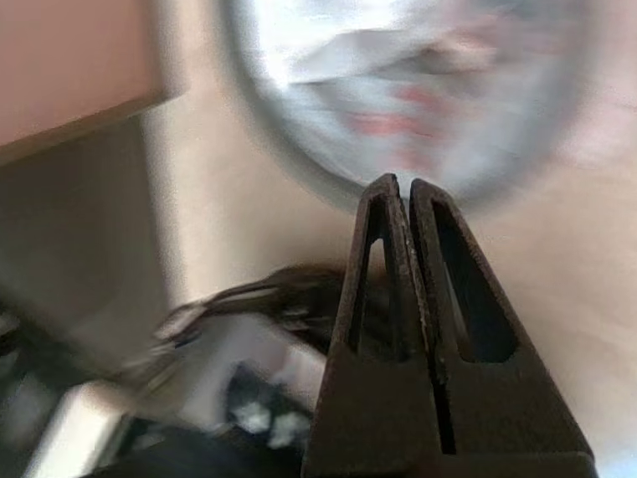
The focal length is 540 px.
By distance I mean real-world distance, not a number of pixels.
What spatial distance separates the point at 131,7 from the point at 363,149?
556 millimetres

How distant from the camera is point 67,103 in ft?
2.500

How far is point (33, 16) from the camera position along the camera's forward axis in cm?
67.9

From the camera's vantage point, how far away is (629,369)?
24.56 inches

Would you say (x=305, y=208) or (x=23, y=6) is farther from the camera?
(x=305, y=208)

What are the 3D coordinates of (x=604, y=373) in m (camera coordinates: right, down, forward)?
(0.360, 0.170, 0.648)

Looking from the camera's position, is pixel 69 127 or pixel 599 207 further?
pixel 69 127

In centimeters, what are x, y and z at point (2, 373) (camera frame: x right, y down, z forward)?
(-33.4, 14.3, 60.2)

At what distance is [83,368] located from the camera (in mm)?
564

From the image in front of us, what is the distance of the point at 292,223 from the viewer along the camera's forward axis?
0.865m

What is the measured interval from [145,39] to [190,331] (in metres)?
0.461

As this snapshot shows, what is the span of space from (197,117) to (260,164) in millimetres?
148

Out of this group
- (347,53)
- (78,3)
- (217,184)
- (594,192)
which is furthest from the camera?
(217,184)

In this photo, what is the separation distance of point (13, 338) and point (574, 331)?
2.115 ft

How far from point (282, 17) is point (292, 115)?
0.230 feet

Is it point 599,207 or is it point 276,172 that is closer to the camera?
point 599,207

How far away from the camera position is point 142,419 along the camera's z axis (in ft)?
1.748

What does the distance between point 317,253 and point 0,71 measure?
484 millimetres

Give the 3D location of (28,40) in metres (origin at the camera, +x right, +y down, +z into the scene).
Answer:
(-0.361, -0.248, 0.687)

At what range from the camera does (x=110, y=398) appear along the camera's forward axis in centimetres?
53.0

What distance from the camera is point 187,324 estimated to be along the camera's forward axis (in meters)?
0.621

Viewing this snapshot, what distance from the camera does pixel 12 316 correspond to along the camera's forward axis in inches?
24.31

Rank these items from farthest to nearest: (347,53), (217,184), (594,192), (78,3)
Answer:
(217,184)
(78,3)
(594,192)
(347,53)
